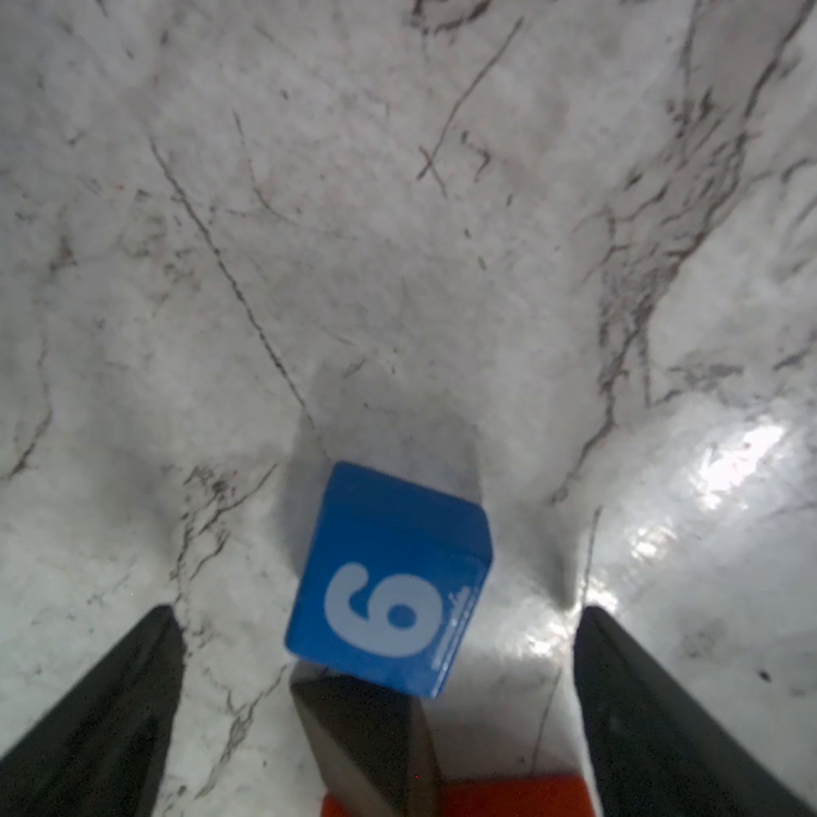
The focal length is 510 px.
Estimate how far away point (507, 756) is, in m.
0.114
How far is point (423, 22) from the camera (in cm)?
7.7
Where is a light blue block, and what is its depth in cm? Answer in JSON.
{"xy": [398, 560], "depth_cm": 8.5}
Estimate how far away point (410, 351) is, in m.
0.090
